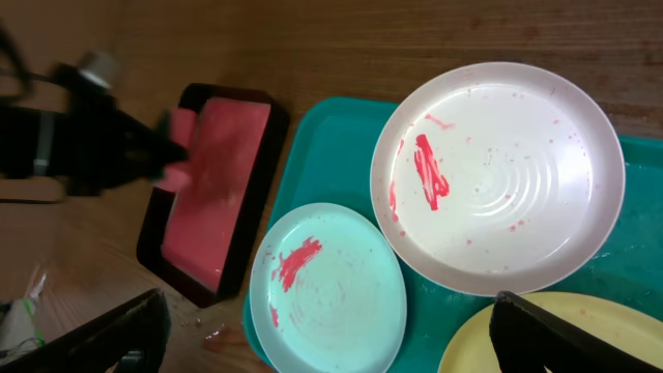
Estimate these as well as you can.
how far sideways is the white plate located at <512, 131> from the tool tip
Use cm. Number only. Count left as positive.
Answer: -14.8
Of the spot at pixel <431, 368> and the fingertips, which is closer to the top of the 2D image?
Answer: the fingertips
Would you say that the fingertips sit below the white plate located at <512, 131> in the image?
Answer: yes
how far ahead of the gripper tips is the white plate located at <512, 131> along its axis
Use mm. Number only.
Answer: 195
